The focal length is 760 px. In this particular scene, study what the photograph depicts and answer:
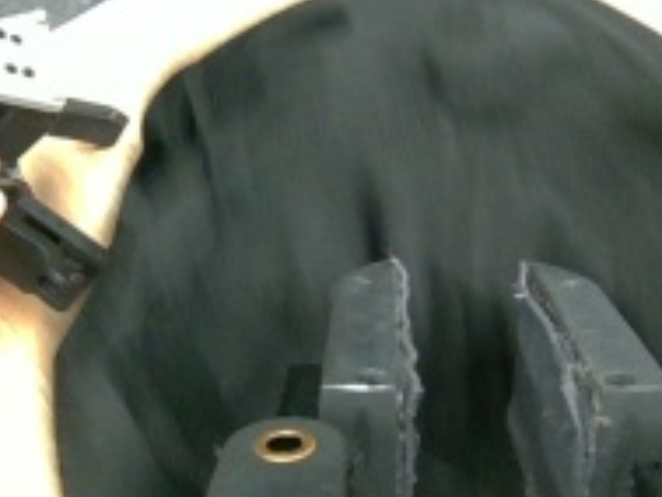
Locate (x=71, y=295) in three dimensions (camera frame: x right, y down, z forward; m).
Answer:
(-0.115, 0.021, 0.350)

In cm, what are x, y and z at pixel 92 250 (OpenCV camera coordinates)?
(-10.9, 0.1, 36.3)

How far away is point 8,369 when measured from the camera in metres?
0.402

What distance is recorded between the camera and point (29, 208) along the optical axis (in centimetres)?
35.5

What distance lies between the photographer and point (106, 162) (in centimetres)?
46.4

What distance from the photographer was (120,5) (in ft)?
1.714

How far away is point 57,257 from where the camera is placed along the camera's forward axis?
13.78 inches

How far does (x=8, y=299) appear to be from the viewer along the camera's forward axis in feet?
1.387

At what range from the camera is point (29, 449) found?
379 millimetres

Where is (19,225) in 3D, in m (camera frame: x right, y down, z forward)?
(-0.135, -0.010, 0.345)

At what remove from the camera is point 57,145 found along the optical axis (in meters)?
0.470

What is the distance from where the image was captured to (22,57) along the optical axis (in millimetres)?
328
